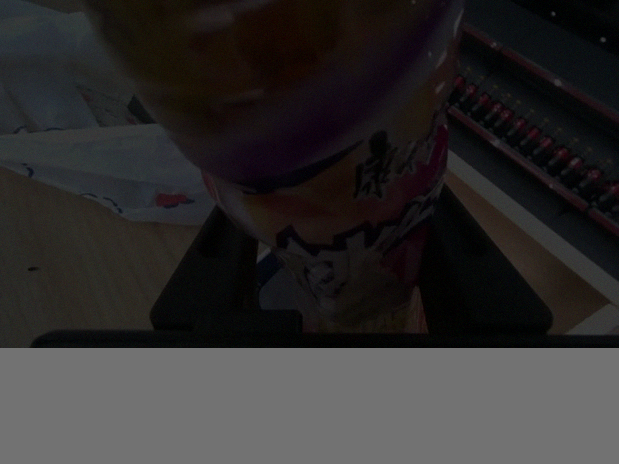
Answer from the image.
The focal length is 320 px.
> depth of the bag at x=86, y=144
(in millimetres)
Roughly 204 mm.
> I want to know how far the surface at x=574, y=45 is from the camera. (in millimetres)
2191 mm from the camera.
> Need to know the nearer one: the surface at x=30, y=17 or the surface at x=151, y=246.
The surface at x=151, y=246 sits closer.
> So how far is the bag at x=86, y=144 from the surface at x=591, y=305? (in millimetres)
Best guess: 479 mm.
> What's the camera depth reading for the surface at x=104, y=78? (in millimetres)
It's about 361 mm away.
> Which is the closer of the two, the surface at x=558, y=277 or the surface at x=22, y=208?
Looks like the surface at x=22, y=208.
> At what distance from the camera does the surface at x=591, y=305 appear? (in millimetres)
Close to 326 mm.
